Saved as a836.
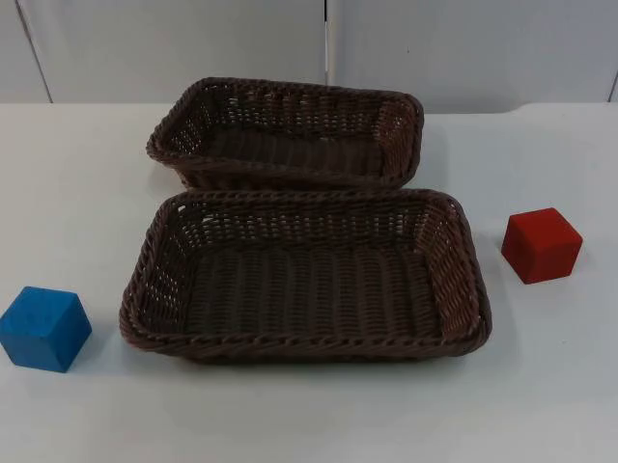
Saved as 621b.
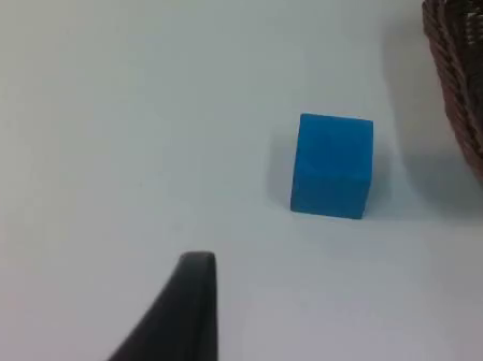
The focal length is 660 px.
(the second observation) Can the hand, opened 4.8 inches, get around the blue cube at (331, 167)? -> Yes.
